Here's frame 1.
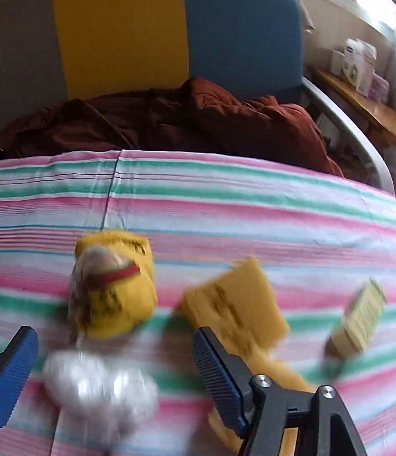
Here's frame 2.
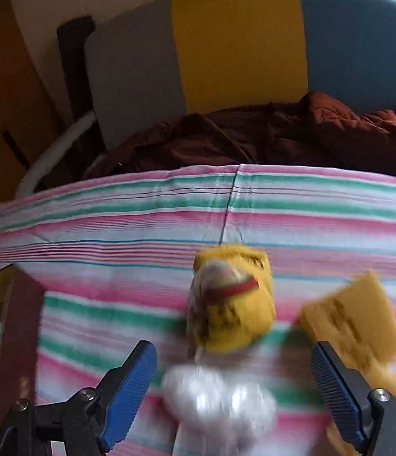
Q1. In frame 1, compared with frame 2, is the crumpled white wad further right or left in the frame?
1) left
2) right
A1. 1

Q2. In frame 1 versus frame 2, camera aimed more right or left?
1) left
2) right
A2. 2

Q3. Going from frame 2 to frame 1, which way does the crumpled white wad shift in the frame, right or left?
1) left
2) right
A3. 1

